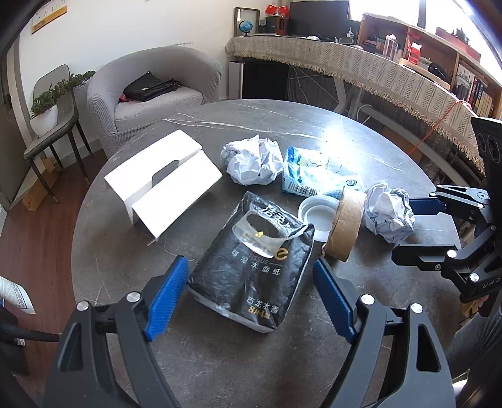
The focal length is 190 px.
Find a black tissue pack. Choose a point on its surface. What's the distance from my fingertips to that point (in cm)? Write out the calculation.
Where the fingertips would meet: pixel (249, 258), depth ≈ 13.1 cm
Black tissue pack: pixel (251, 263), depth ≈ 10.1 cm
Forward = object depth − fingertip depth = 10.1 − 13.1 = -3.0 cm
Right of the fingertips ≈ 0.1 cm
Down from the fingertips ≈ -0.5 cm
Distance = √(forward² + right² + down²) = √((-3.0)² + 0.1² + (-0.5)²) = 3.0 cm
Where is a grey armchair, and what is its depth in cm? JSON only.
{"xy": [163, 78], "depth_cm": 97.5}
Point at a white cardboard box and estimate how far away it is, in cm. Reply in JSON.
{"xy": [163, 179], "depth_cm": 12.3}
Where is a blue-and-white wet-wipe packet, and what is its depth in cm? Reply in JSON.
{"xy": [310, 175], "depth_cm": 17.1}
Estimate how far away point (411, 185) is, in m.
0.200
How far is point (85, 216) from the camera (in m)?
0.140
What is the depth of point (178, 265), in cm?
9.9
